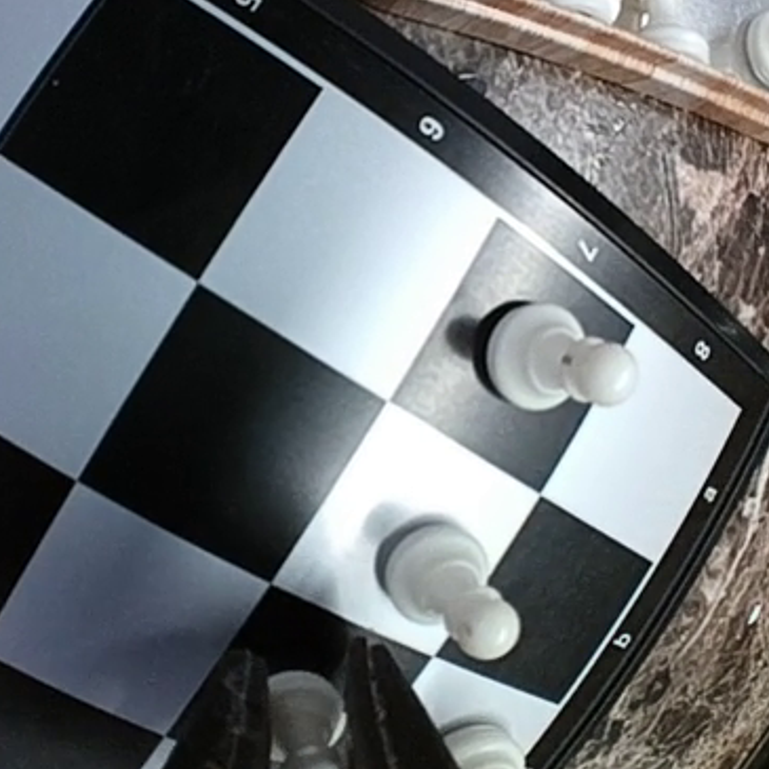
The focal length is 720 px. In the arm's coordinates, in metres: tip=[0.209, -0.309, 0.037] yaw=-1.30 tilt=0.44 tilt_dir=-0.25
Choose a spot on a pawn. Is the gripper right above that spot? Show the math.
Pawn: at (310, 753)
Spot straight below the gripper: (296, 650)
Error right in the image ≈ -0.003 m
Error up in the image ≈ -0.006 m
Image right, in the arm's axes = (cos(yaw), sin(yaw)) = (cos(-1.30), sin(-1.30)) = (0.267, -0.964)
Image up, in the arm's axes = (-sin(yaw), cos(yaw)) = (0.964, 0.267)
Move = error right × image right + error up × image up = -0.003 × (0.267, -0.964) + (-0.006) × (0.964, 0.267) = (-0.007, 0.001) m
New position = tip + move = (0.209, -0.309) + (-0.007, 0.001) = (0.202, -0.308) m
Distance to move = √((-0.007)² + 0.001²) = 0.007 m
Lined up (within 0.02 m)? 0.007 < 0.02, so yes
